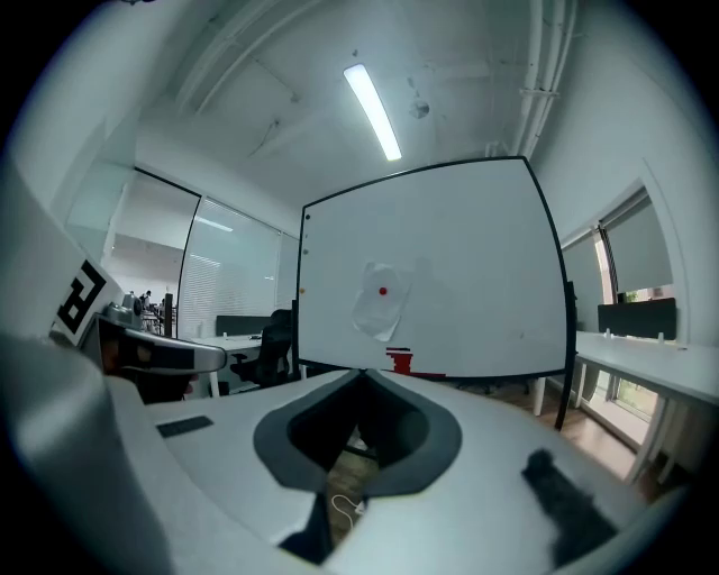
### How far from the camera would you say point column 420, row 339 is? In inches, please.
about 23.3 inches

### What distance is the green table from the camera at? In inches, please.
The camera can't see the green table from here.

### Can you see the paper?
yes

